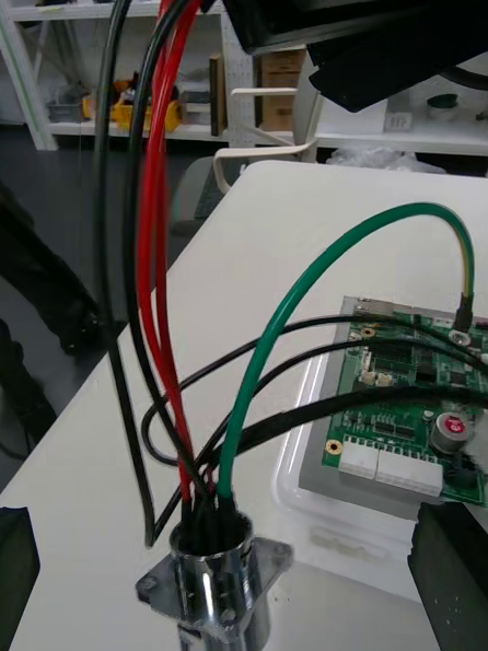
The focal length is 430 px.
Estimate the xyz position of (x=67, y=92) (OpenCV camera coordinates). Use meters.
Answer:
(-1.211, -1.600, 2.890)

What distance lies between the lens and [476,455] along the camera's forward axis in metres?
0.23

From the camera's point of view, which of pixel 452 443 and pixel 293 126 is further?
pixel 293 126

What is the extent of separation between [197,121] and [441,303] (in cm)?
253.9

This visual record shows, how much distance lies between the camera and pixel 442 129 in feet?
7.73

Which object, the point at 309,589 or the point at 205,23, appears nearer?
the point at 309,589

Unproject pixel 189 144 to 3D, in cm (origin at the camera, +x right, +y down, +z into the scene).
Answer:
(-36.9, -122.9, 290.2)

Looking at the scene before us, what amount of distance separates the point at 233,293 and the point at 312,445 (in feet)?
1.18

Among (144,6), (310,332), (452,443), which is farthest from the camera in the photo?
(144,6)

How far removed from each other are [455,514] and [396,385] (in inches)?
7.15

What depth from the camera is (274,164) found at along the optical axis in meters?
0.91

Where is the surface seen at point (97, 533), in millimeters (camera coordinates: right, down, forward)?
(-123, 175, 356)

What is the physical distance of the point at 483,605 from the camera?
7.9 centimetres

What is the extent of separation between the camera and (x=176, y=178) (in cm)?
251.3

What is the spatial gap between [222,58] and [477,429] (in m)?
2.59

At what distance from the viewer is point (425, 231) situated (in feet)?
2.21

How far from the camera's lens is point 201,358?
19.63 inches

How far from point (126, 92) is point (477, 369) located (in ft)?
10.19

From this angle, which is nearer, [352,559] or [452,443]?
[452,443]

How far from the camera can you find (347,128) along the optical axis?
2439 mm

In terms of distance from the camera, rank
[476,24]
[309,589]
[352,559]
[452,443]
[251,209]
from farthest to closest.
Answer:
[251,209]
[309,589]
[352,559]
[452,443]
[476,24]

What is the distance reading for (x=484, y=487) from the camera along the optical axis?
0.22m

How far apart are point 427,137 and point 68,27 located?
7.582 ft
